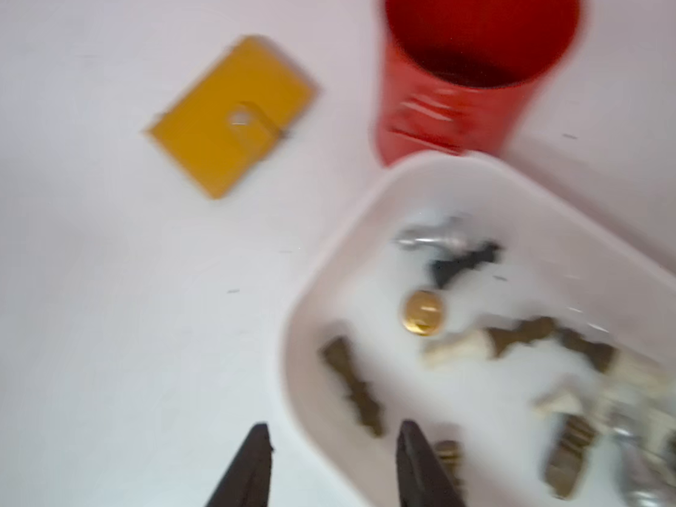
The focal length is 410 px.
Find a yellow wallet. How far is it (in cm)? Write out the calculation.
Location: (220, 129)
Endpoints: (182, 166), (288, 64)
Span in pixels = sqrt((288 - 182)^2 + (166 - 64)^2) = 147 px
True span ≈ 10.6 cm
Distance = focal length * true span / span in pixels = 410 * 10.6 / 147 = 29.6 cm
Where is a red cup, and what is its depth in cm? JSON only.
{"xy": [483, 5], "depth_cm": 23.0}
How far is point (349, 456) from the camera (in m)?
0.237
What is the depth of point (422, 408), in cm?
24.1
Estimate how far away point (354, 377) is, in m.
0.243
